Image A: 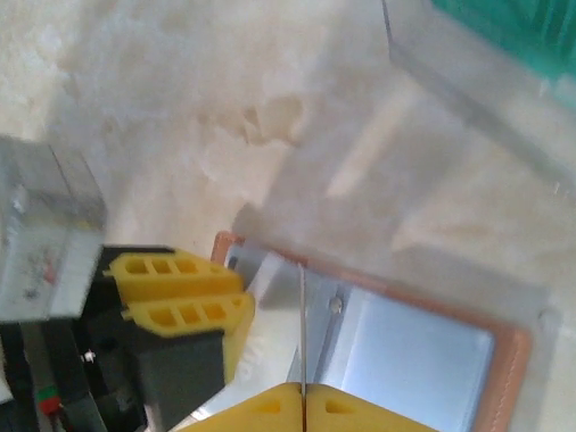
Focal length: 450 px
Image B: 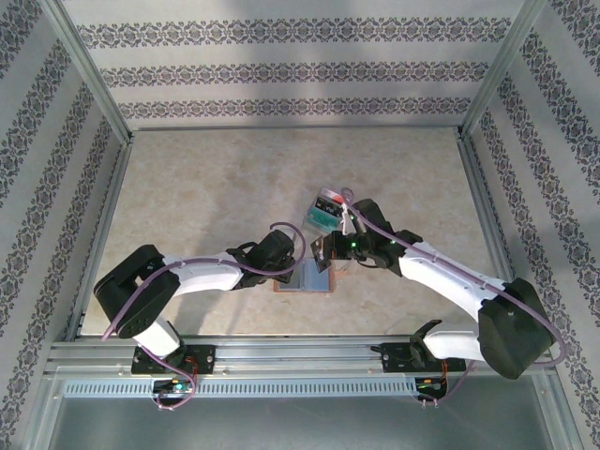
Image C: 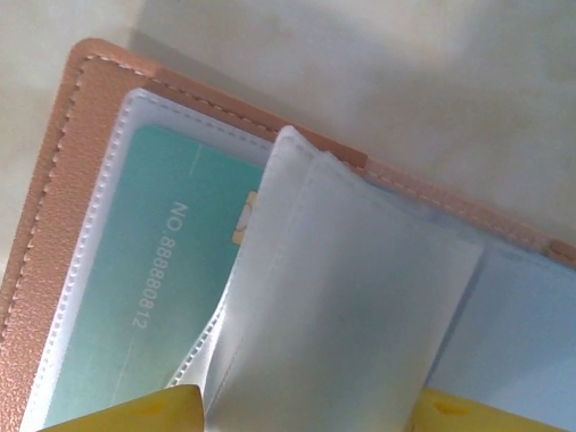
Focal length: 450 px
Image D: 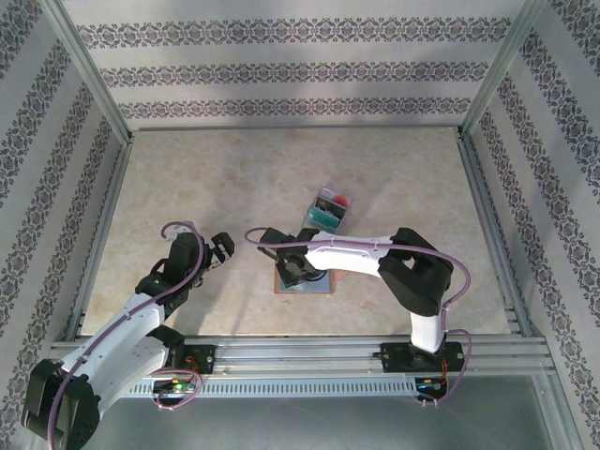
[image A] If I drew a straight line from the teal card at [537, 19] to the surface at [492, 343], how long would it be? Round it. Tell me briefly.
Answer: Roughly 11 centimetres in a straight line.
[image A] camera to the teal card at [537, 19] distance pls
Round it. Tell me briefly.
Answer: Looks like 14 centimetres.
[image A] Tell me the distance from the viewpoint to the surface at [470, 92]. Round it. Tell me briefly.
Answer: The depth is 18 centimetres.
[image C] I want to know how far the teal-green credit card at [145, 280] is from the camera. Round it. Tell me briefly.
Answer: Looks like 9 centimetres.
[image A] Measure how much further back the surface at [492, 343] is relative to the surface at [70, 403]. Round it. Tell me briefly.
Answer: 3 centimetres, approximately.
